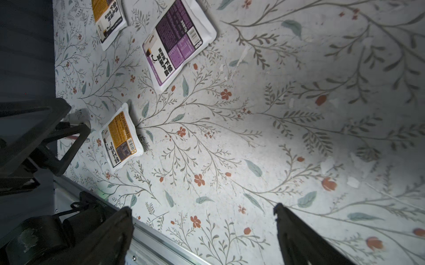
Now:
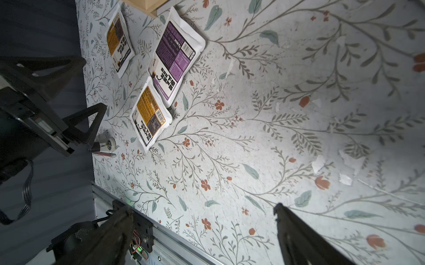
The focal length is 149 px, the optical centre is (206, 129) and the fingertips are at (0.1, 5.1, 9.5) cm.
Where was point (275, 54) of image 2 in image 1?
[296, 47]
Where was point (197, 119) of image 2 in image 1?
[197, 107]
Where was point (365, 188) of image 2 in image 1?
[371, 191]
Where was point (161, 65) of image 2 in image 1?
[159, 45]
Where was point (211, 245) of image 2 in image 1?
[199, 244]
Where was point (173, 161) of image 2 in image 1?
[163, 152]
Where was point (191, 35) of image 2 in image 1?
[201, 21]
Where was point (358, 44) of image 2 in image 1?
[384, 48]
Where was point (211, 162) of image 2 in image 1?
[208, 155]
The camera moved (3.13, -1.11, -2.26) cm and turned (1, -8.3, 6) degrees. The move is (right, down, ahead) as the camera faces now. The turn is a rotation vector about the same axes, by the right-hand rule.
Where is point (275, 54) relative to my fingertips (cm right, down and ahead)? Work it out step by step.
Same point in image 1: (296, 47)
Lens distortion: small
Without the rotation = (296, 47) rotated by (-1, 8.3, -6) degrees = (317, 31)
Shift in x = 317 - 275 = 42 px
Pixels from centre = 317 - 206 = 111 px
Depth = (focal length * move right - pixels from centre * move ahead) / shift = (149 * 3.13 - 111 * (-2.26)) / 42 = (466.37 - (-250.86)) / 42 = 717.23 / 42 = 17.1 cm
Right of the camera: about 8.0 cm
Down from the camera: about -8.1 cm
Offset = (right, down, depth) - fingertips = (8.0, -8.1, 17.1) - (0.1, 5.1, 9.5) = (7.9, -13.2, 7.6) cm
Is that point where the fingertips would close? no
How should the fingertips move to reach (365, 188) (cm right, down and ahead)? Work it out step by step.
Same point in image 1: (371, 191)
Lens distortion: small
Without the rotation = (371, 191) rotated by (-1, 8.3, -6) degrees = (438, 185)
Shift in x = 438 - 365 = 73 px
Pixels from centre = 438 - 206 = 232 px
Depth = (focal length * move right - pixels from centre * move ahead) / shift = (149 * 3.13 - 232 * (-2.26)) / 73 = (466.37 - (-524.32)) / 73 = 990.69 / 73 = 13.6 cm
Right of the camera: about 14.6 cm
Down from the camera: about 5.0 cm
Offset = (right, down, depth) - fingertips = (14.6, 5.0, 13.6) - (0.1, 5.1, 9.5) = (14.5, -0.1, 4.1) cm
Is that point where the fingertips would close? no
